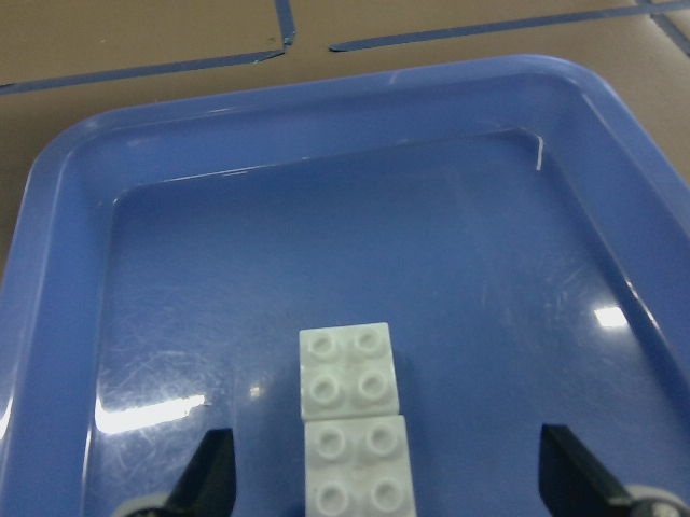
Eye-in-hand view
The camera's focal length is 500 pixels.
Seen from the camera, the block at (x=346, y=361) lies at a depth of 17.1 cm.
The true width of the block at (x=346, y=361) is 3.1 cm.
